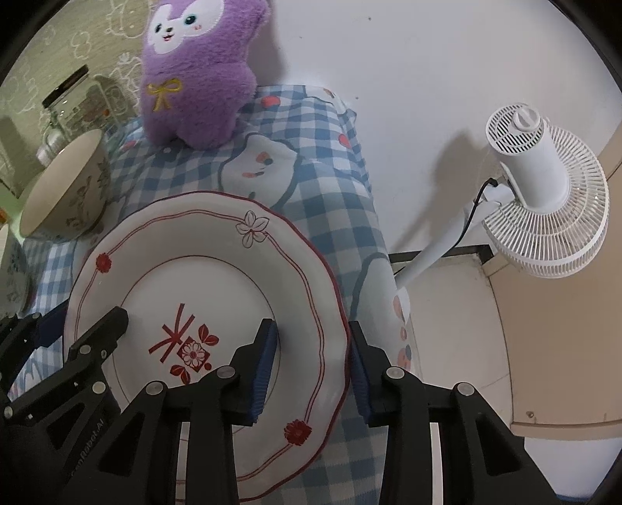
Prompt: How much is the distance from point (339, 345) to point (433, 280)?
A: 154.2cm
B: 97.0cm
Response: B

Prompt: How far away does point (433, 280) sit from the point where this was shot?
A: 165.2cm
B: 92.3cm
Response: B

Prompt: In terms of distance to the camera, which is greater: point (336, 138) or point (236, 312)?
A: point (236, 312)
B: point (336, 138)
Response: B

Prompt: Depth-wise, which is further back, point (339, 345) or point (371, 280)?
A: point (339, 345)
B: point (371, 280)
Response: B

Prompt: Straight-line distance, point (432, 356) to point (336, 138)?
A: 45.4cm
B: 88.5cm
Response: B

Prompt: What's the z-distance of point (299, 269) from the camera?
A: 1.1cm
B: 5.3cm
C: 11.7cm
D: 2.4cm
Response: C

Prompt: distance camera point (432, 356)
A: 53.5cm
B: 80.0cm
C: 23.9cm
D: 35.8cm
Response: B

